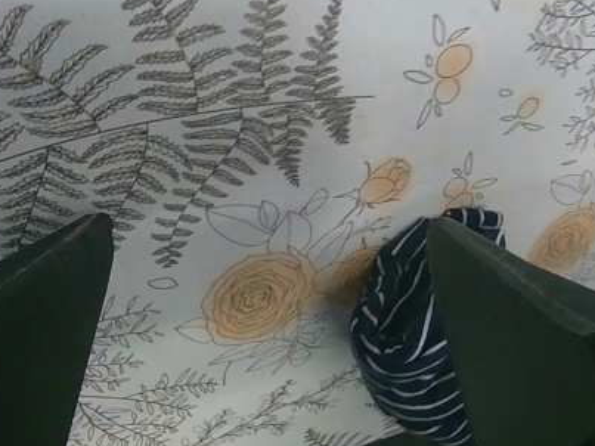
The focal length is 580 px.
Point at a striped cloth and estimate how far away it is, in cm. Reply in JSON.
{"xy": [397, 333], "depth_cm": 18.5}
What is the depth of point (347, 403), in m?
0.252
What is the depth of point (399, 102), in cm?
17.4
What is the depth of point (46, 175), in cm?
14.1
